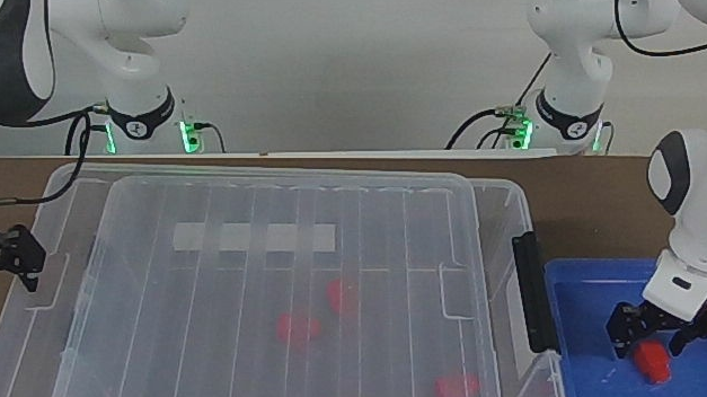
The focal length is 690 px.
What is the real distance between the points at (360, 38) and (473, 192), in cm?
96.1
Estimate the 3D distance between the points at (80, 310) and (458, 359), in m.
0.458
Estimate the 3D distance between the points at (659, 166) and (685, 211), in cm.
7.7
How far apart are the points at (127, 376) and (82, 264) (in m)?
0.182
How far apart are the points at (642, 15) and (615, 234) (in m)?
0.354
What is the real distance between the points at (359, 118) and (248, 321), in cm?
126.1
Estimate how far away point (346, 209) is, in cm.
94.6
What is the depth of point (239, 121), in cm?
195.6
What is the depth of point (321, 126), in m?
1.998
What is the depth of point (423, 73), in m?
1.858
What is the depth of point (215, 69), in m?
1.825
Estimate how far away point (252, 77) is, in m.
1.846
